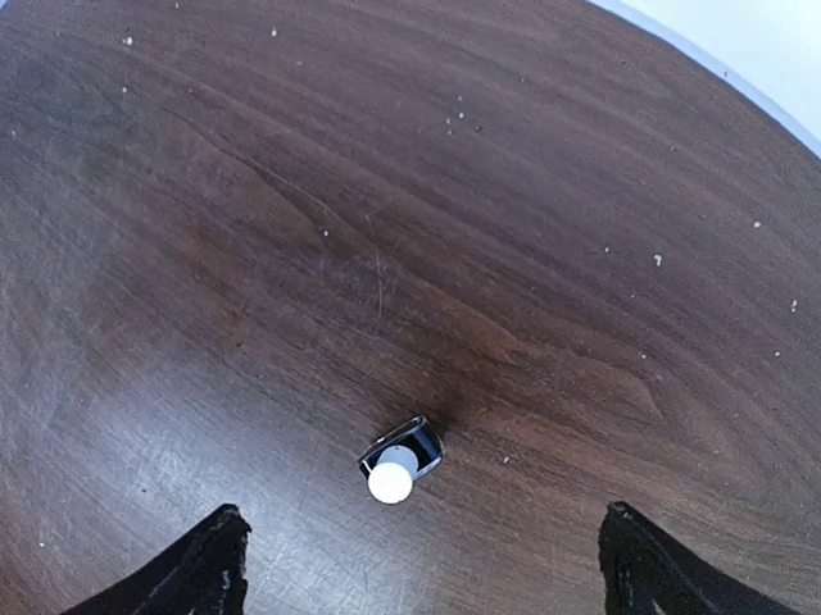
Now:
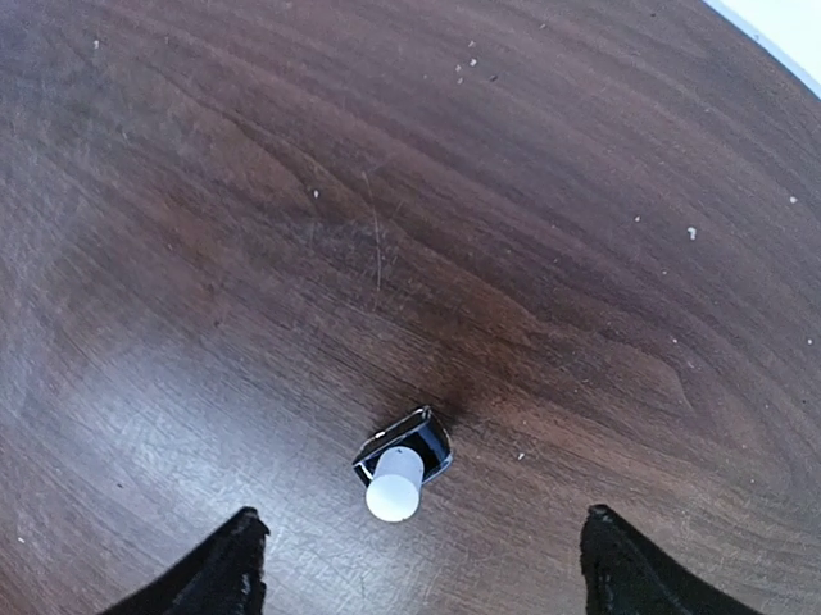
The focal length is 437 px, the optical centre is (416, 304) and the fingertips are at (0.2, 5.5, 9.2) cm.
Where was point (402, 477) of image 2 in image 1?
[397, 464]
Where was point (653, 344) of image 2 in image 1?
[623, 359]
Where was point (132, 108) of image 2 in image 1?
[160, 152]
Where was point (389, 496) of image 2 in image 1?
[389, 480]
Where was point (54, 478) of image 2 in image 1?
[80, 485]
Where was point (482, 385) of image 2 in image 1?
[470, 396]
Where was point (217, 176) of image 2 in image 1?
[239, 216]
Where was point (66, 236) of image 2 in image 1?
[98, 265]
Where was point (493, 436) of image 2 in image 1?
[480, 442]
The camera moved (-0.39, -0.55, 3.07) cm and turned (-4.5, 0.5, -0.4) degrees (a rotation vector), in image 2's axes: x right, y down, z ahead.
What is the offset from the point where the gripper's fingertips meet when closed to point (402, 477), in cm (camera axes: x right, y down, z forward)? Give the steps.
Same point in image 1: (397, 464)
Lens distortion: small
Corrected for the turn = (397, 464) rotated by (4.5, -0.5, 0.4) degrees = (393, 426)
Parallax in y = 426 − 477 = -51 px
Pixels from centre = 426 − 304 = 122 px
Depth = (focal length × move down − pixels from centre × move ahead) / parallax = (437 × (-0.55) − 122 × 3.07) / (-51) = (-240.35 − 374.54) / (-51) = -614.89 / (-51) = 12.1 cm
Right of the camera ≈ -0.4 cm
Down from the camera ≈ 5.1 cm
Offset = (right, down, depth) − fingertips = (-0.4, 5.1, 12.1) − (0.2, 5.5, 9.2) = (-0.6, -0.4, 2.9) cm
Is that point where the fingertips would close? no
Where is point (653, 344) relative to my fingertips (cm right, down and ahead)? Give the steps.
Same point in image 1: (623, 359)
Lens distortion: too large to triangulate
Depth by eye ≈ 18.3 cm
Right of the camera ≈ 11.1 cm
Down from the camera ≈ 1.8 cm
Offset = (right, down, depth) − fingertips = (11.1, 1.8, 18.3) − (0.2, 5.5, 9.2) = (10.9, -3.7, 9.1) cm
Is that point where the fingertips would close? no
